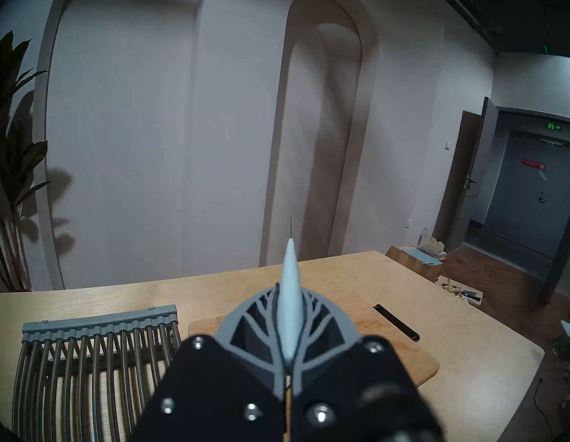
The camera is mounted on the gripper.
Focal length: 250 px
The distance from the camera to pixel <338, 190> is 2.19 m.
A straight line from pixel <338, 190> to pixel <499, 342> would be 1.81 m long.
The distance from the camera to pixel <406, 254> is 1.89 m.
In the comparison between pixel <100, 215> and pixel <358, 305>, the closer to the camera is pixel <358, 305>.
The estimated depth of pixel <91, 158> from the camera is 1.26 m.
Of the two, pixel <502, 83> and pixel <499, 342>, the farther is pixel <502, 83>.
